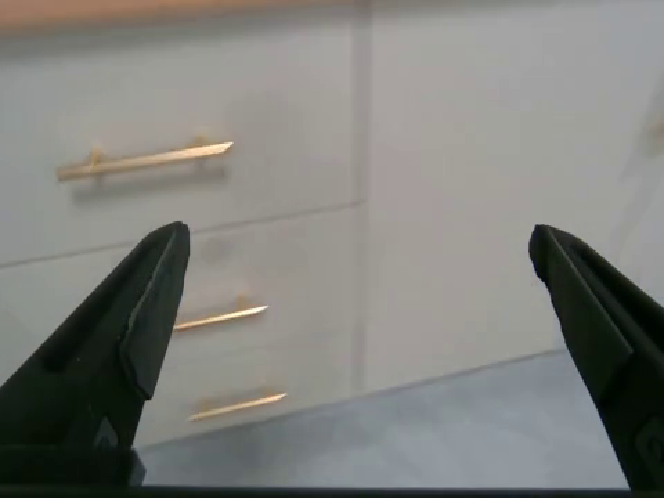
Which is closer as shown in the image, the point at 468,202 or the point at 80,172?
the point at 80,172

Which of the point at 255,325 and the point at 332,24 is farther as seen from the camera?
the point at 255,325

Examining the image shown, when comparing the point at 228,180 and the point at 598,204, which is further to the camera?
the point at 598,204

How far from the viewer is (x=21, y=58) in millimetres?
337

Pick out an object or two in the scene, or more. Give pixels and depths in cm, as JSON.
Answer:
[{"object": "top drawer handle", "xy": [145, 158], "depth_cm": 41.4}]

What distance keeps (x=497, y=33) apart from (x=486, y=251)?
311 millimetres

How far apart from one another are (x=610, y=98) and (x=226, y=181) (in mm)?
439

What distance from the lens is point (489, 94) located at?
471 mm

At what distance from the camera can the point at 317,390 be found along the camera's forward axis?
30.74 inches

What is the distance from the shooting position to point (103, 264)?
0.486 metres

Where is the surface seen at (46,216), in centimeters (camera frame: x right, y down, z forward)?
(-27.4, -3.1, 43.1)

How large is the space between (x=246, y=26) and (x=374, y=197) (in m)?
0.235

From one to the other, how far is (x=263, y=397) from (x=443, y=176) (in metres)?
0.465

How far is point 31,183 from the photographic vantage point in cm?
40.6

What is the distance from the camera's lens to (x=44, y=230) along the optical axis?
0.440 meters

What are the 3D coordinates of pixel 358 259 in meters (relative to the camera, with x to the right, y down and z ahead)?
(0.034, 0.014, 0.588)

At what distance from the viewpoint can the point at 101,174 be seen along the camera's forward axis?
1.370ft

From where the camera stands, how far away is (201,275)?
1.755ft
